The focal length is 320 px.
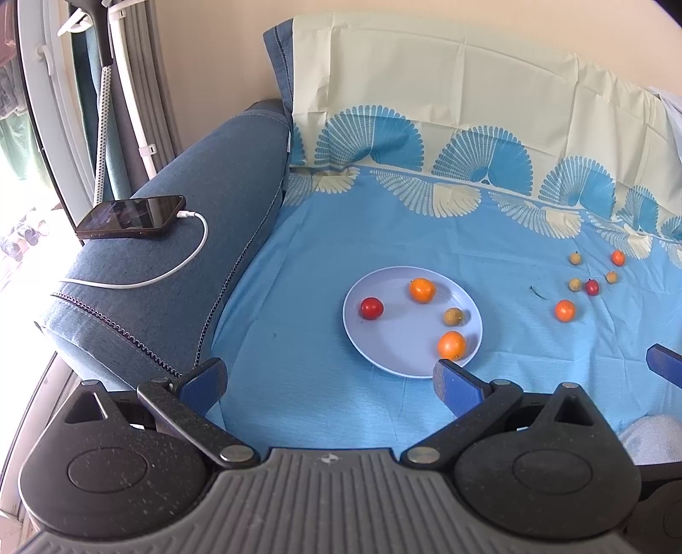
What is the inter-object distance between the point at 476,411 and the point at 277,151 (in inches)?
25.29

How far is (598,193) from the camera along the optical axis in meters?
0.59

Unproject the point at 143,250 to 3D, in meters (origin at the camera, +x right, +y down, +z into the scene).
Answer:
(-0.210, -0.039, 0.308)

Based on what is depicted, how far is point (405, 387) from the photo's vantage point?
36.0 centimetres

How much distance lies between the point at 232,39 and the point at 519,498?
1035mm

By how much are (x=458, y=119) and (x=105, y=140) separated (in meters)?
0.82

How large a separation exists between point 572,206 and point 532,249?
0.915 feet

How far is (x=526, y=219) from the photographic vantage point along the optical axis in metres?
0.61

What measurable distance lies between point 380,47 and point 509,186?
1.467 ft

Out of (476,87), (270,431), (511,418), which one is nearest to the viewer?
(511,418)

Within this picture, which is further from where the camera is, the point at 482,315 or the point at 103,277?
the point at 482,315

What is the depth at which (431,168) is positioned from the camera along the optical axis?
0.68 m

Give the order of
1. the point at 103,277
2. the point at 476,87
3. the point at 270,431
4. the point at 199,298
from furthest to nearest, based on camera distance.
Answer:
the point at 476,87, the point at 199,298, the point at 270,431, the point at 103,277

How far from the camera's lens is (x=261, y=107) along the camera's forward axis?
0.72m

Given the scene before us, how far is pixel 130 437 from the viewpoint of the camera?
57mm

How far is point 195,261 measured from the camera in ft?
1.14

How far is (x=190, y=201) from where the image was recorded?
0.39 m

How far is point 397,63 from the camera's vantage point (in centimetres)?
55.8

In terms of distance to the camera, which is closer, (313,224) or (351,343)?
(351,343)

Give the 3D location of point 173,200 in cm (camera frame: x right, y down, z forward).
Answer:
(-19.7, -10.5, 34.9)

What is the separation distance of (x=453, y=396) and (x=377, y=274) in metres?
0.36

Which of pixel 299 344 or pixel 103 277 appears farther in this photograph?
pixel 299 344

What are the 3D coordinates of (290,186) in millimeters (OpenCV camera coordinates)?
(-95, -223, 687)
